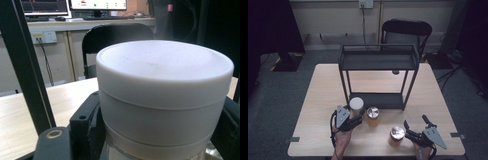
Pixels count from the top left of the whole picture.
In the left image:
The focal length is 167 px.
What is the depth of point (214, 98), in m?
0.061
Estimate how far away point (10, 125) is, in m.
0.349
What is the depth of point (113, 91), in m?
0.061
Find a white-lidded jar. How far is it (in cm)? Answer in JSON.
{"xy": [165, 101], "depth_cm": 5.5}
